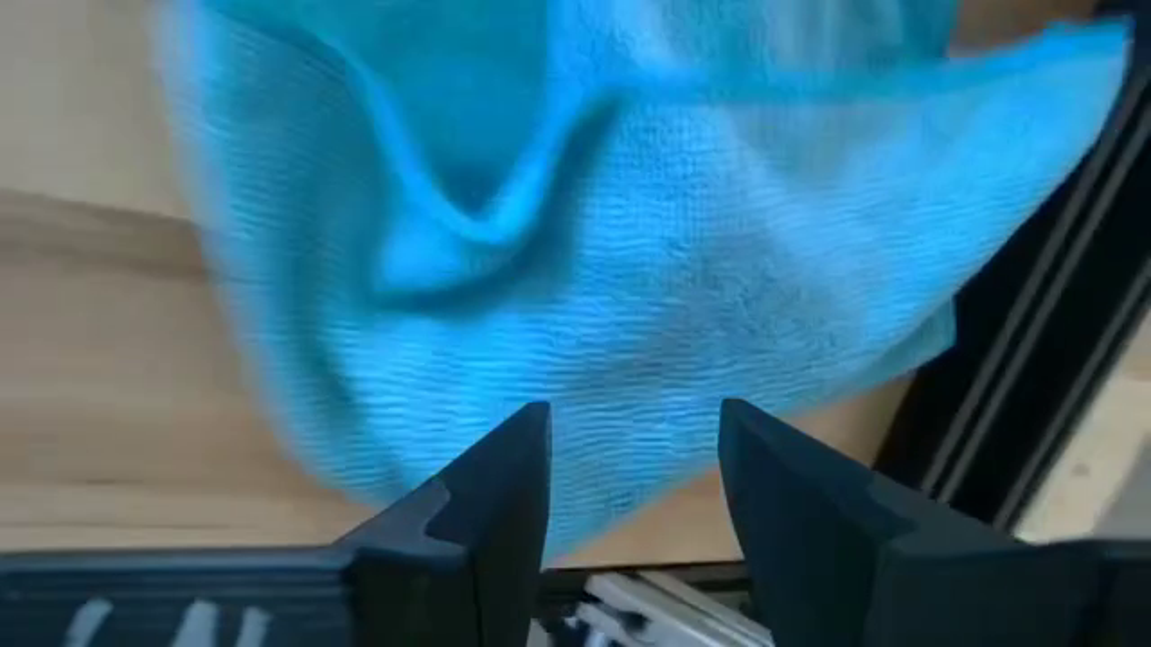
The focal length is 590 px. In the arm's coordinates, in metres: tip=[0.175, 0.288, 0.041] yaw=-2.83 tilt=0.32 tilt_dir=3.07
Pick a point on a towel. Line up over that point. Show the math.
Towel: pixel (612, 234)
Where the gripper would land: (572, 325)
Gap right in the image ≈ 0.010 m
Gap up in the image ≈ 0.022 m
Image right, in the arm's axes = (cos(yaw), sin(yaw)) = (cos(-2.83), sin(-2.83)) = (-0.952, -0.307)
Image up, in the arm's axes = (-sin(yaw), cos(yaw)) = (0.307, -0.952)
Move = gap right * image right + gap up * image up = 0.010 * (-0.952, -0.307) + 0.022 * (0.307, -0.952) = (-0.003, -0.024) m
New position = tip + move = (0.175, 0.288) + (-0.003, -0.024) = (0.172, 0.264) m
Length of the move = sqrt((-0.003)^2 + (-0.024)^2) = 0.024 m
Lined up before moving (within 0.02 m)? 0.024 >= 0.02, so no
